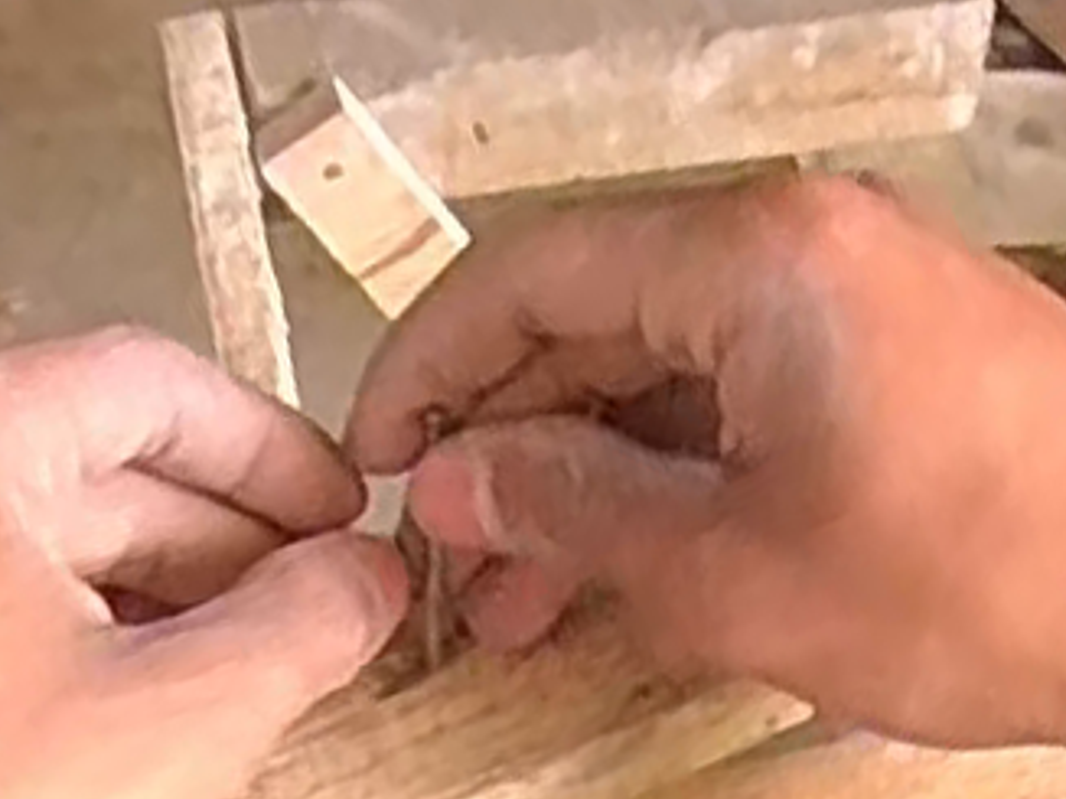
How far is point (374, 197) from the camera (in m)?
0.518
